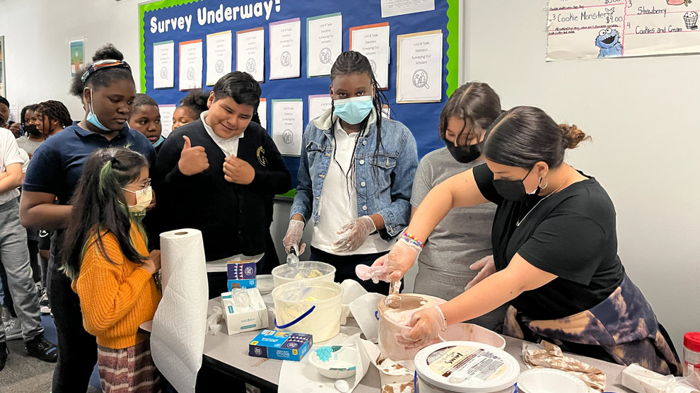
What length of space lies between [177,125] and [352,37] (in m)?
1.23

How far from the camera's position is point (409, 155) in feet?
6.63

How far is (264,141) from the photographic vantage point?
2273mm

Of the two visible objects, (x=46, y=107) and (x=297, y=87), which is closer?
(x=297, y=87)

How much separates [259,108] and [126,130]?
1.05 meters

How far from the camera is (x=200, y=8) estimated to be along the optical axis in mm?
3117

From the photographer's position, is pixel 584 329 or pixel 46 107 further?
pixel 46 107

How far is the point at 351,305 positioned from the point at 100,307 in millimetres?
760

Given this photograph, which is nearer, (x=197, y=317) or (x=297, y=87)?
(x=197, y=317)

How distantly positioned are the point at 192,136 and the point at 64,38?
2.97 m

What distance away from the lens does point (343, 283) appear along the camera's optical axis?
167 centimetres

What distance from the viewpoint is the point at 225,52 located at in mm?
3035

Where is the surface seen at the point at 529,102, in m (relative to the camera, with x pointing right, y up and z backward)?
(0.79, 0.41, -2.06)

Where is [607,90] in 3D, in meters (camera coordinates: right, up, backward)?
(1.04, 0.43, -1.89)

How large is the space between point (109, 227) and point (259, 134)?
0.91 metres

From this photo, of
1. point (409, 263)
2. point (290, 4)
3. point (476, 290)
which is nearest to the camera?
point (476, 290)

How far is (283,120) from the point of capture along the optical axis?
2828 mm

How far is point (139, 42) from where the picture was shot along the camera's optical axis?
3.50 metres

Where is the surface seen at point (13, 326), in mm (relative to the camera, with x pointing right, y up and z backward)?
(-2332, -898, -3252)

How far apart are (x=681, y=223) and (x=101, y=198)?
6.95ft

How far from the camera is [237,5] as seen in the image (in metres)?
2.93

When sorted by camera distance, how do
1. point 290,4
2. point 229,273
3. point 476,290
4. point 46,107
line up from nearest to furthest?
point 476,290 → point 229,273 → point 290,4 → point 46,107

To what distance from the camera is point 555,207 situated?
1213mm
